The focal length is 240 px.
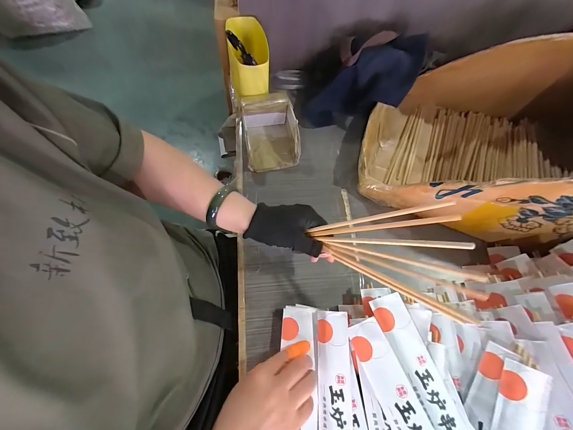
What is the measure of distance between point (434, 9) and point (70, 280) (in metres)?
0.754

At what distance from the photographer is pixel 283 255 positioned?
0.417 metres

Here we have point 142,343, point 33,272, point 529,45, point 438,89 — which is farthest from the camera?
point 438,89

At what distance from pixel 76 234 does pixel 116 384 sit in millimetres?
128

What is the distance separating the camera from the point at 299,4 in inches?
21.27

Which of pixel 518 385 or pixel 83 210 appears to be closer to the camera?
pixel 83 210

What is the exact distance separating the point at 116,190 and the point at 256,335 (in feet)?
0.887

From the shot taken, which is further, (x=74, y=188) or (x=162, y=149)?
(x=162, y=149)

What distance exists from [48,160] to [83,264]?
3.42 inches

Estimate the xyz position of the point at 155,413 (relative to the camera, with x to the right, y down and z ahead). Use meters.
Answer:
(-0.136, 0.206, 0.252)

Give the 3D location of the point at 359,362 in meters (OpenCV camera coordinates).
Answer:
(0.096, 0.195, 0.323)

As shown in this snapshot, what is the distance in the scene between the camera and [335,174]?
19.48 inches

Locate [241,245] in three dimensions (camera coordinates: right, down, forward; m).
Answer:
(-0.077, 0.052, 0.418)

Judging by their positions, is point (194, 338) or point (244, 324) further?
point (244, 324)

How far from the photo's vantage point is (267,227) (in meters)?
0.336

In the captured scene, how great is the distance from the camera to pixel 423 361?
0.309 meters

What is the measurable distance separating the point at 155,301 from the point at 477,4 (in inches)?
31.05

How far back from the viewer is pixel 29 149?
0.184 meters

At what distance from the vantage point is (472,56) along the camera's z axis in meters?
0.480

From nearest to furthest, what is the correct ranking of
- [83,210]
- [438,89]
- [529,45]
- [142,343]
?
[83,210]
[142,343]
[529,45]
[438,89]

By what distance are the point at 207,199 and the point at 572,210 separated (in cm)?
52.5

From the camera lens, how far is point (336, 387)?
320 millimetres

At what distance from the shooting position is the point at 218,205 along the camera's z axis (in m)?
0.349
